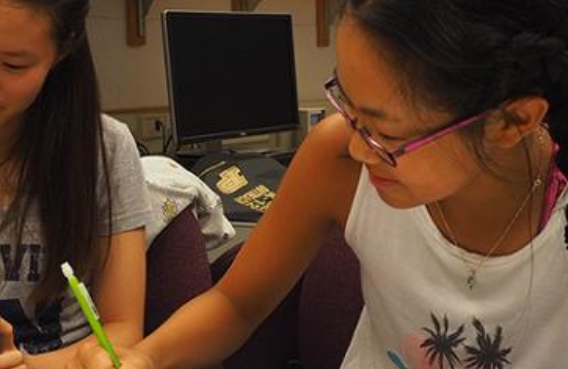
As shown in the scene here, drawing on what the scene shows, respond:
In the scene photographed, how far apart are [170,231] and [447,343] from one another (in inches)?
18.9

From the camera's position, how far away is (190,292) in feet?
4.62

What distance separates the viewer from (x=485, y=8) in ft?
2.99

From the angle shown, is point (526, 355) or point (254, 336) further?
point (254, 336)

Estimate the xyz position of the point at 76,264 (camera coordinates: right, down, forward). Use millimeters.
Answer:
(-275, 106, 1304)

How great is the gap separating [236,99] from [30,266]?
5.43 feet

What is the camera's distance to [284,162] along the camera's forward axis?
2.98 metres

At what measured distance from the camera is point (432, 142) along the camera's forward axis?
3.08ft

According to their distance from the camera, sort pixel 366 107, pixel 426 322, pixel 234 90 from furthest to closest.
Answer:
pixel 234 90, pixel 426 322, pixel 366 107

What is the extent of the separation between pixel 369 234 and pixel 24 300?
1.55 feet

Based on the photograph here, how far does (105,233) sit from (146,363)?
0.38 metres

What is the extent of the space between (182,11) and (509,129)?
6.06 feet

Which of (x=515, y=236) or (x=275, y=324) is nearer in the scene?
(x=515, y=236)

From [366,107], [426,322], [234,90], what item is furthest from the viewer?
[234,90]

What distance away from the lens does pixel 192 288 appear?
1.41 m

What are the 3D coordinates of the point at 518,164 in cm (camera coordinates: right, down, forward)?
(25, -2, 110)

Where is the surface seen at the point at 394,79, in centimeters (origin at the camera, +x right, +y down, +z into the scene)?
(10, -10, 93)

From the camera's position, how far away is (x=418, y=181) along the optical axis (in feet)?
3.11

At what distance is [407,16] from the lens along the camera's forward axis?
92 centimetres

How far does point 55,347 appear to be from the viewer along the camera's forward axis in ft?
4.34

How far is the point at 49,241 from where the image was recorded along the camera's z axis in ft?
4.29

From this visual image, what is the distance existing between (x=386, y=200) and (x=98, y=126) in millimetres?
528
